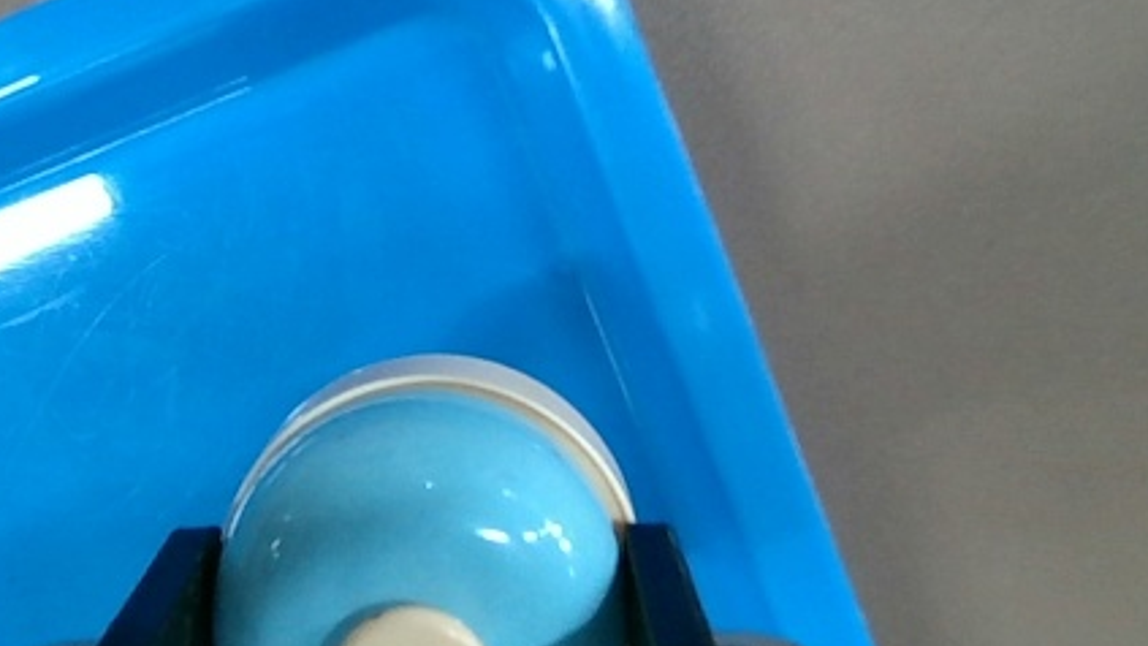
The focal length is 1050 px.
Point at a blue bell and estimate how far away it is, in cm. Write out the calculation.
Pixel: (416, 593)
Edge pixels: (218, 595), (620, 595)
Apparent size = 620 - 218 = 402 px
True size ≈ 5.2 cm
Distance = focal length × true size / apparent size = 1050 × 5.2 / 402 = 13.6 cm
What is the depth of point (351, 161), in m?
0.204
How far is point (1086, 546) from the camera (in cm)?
21.2
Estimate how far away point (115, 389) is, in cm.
21.1
